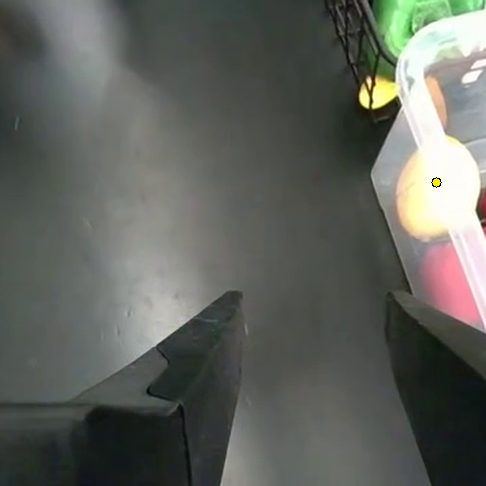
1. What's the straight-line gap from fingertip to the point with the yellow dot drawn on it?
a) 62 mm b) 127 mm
b
